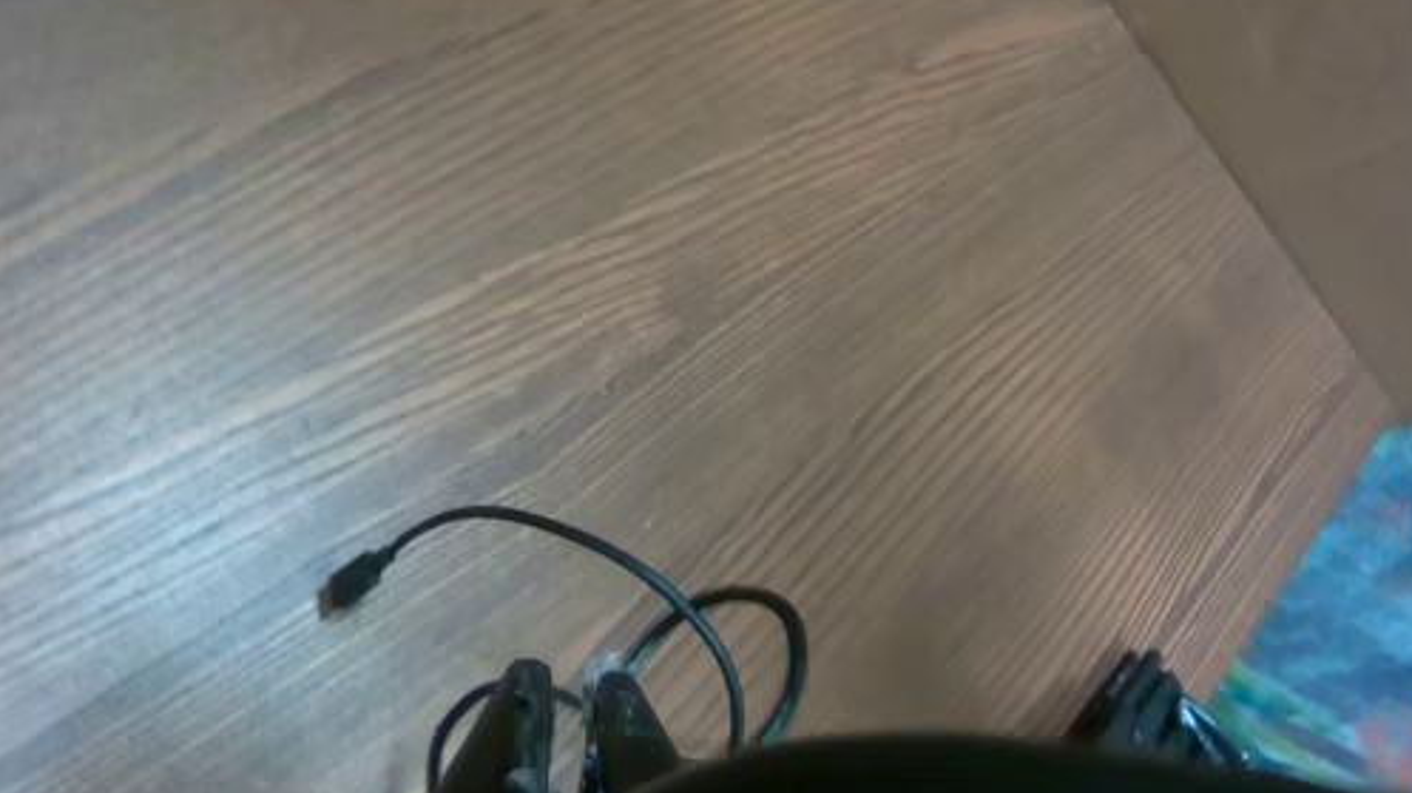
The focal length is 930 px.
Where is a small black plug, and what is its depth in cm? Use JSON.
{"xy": [359, 578], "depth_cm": 37.7}
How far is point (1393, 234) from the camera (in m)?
0.677
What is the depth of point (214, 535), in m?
0.362
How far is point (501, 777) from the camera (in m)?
0.068
